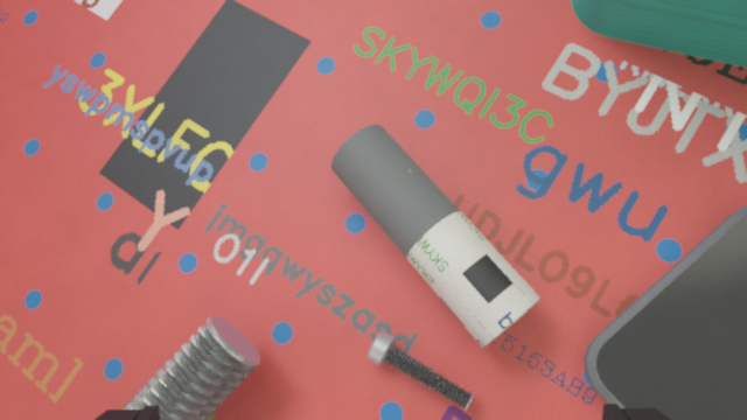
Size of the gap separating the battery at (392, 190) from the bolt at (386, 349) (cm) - 1.2 cm
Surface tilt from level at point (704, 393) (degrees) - 0 degrees
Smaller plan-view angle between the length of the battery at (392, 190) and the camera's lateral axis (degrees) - 51 degrees
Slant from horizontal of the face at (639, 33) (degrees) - 90 degrees
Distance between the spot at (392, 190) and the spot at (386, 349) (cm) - 4.6 cm
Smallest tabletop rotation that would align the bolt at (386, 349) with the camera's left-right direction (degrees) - 30 degrees
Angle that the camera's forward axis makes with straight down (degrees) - 18 degrees
